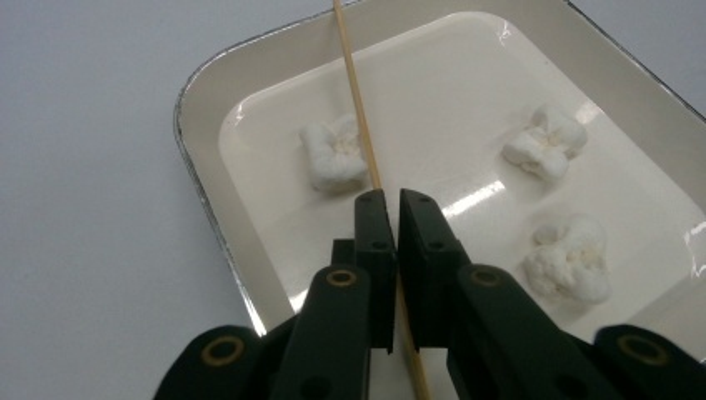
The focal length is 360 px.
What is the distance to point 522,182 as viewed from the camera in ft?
0.408

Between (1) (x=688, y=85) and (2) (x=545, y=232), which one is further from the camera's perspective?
(1) (x=688, y=85)

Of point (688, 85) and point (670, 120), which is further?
point (688, 85)

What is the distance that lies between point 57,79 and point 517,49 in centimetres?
18.6

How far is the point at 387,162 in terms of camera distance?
0.127m

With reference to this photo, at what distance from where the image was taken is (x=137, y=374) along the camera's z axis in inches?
3.94

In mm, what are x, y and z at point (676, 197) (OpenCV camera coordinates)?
(111, -1, 123)

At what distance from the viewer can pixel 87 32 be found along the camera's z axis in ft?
0.500

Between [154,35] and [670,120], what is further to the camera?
[154,35]

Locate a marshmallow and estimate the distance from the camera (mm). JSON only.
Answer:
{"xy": [332, 157], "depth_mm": 112}

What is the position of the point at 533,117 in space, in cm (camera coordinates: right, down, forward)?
(6.4, -2.9, 12.8)

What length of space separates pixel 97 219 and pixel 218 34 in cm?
8.9

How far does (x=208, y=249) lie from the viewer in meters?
0.115

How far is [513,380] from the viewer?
0.047m

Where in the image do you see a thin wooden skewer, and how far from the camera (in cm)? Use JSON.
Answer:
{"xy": [358, 100], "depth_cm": 13.5}

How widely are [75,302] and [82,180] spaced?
0.042 metres

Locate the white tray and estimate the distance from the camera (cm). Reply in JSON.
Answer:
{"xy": [200, 175], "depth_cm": 10.5}

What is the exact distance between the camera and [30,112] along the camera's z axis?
135mm

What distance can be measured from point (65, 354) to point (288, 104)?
10.4 cm

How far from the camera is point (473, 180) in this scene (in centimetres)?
12.4
